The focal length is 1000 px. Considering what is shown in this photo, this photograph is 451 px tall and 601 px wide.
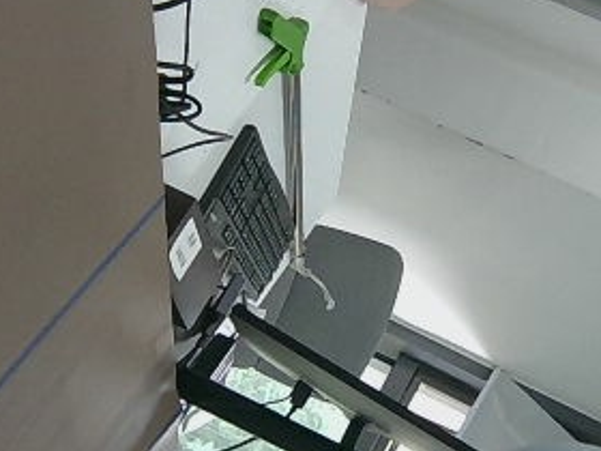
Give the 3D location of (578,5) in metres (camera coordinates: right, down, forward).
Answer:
(0.140, -0.111, 0.495)

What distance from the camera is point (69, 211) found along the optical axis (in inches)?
28.82

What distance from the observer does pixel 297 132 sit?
57.54 inches

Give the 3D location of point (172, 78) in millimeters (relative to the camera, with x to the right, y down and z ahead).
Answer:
(-113, -131, 899)

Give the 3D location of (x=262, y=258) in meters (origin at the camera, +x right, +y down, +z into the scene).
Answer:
(-0.058, 0.052, 1.572)

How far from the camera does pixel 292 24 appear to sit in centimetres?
123.8

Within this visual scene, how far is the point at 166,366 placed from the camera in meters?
1.09

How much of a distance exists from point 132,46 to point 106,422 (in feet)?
1.44

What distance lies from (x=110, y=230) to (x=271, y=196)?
0.67 m

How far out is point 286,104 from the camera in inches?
54.82

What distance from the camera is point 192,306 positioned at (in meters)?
1.21

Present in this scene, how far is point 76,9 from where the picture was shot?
0.62 m

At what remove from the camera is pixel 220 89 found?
1161mm

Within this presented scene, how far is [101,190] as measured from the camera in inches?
30.01
